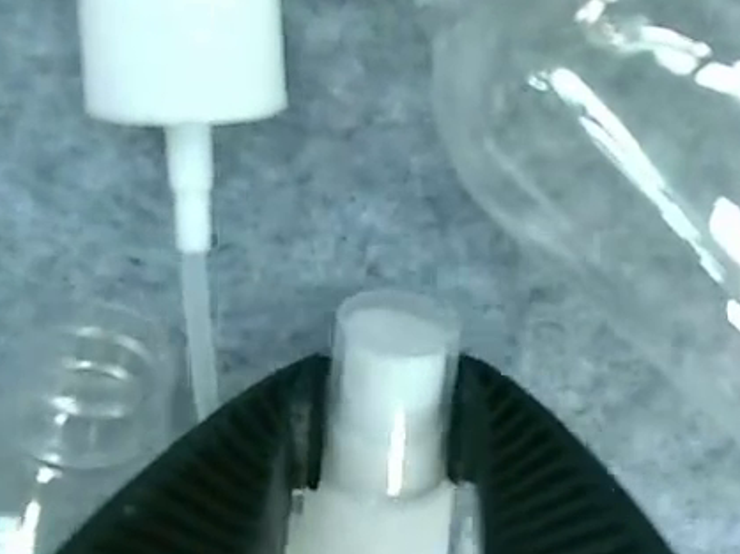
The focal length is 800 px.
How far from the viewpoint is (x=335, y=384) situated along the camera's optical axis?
0.363ft

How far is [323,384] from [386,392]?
0.013 meters

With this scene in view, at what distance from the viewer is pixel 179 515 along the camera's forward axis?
0.302 ft

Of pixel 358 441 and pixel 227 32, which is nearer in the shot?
pixel 227 32

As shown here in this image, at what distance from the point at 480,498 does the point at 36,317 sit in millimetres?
72

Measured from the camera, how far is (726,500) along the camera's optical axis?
12.9 centimetres

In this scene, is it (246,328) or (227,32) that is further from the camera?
(246,328)

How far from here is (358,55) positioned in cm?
10.3

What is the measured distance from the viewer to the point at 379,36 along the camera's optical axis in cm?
10.1

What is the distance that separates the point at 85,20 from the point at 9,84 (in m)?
0.028

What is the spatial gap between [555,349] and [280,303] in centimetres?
4.2

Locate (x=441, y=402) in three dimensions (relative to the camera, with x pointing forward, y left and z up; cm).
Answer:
(10.9, -1.0, -1.7)

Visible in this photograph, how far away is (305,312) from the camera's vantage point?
0.120 metres

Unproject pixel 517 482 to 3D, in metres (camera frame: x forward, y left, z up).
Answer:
(0.097, -0.018, -0.025)

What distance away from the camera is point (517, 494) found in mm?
95

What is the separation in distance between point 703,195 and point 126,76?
0.075 metres

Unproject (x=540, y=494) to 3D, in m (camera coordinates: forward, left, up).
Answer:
(0.095, -0.020, -0.026)

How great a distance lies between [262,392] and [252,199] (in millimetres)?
27

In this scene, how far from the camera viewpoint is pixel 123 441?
0.433ft

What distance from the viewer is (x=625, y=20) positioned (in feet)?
0.321

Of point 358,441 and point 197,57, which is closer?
point 197,57
